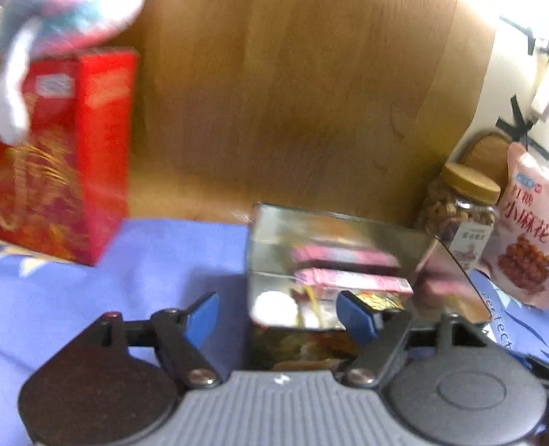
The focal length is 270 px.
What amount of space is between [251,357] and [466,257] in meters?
0.298

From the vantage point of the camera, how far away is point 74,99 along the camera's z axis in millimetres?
136

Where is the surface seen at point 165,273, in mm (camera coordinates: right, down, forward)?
(-100, 45, 228)

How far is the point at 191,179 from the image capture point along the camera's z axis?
0.308m

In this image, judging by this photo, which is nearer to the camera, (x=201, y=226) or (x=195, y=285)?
(x=195, y=285)

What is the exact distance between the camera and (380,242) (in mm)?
248

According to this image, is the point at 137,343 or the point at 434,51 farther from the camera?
the point at 434,51

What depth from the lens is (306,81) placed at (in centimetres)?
25.2

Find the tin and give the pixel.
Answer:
[347, 260]

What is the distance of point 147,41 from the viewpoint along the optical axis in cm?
21.0

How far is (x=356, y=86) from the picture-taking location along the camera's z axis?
0.837ft

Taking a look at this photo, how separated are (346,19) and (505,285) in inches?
17.83

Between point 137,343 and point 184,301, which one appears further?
point 184,301

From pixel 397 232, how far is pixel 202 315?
21.5cm

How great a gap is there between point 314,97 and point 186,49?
14.6 cm

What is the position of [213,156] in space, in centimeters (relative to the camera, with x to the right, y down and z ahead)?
(-7.0, -7.6, 29.6)

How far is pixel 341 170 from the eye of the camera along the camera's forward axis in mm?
317

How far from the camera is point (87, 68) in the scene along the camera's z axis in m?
0.131
